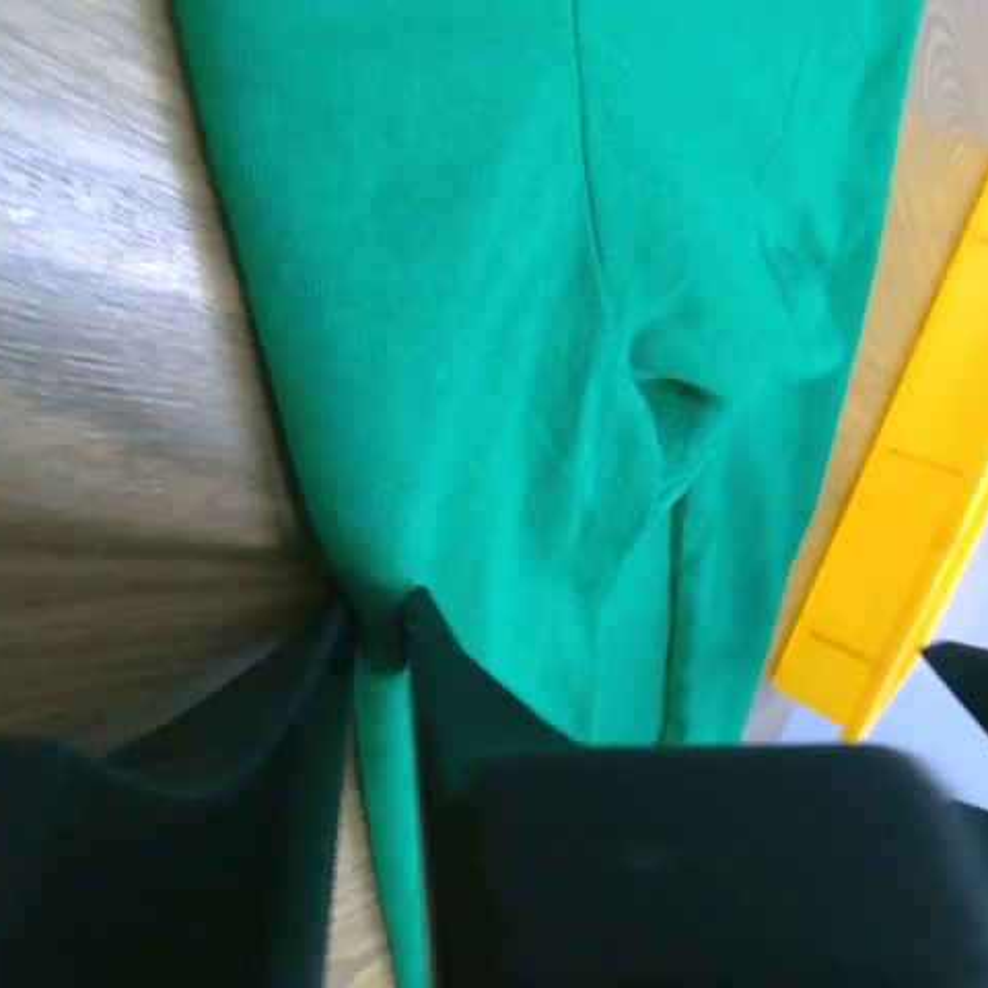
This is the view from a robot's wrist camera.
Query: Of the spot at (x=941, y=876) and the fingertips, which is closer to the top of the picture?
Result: The fingertips
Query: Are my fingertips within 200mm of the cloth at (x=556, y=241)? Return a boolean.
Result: True
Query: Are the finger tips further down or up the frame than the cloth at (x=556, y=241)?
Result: Down
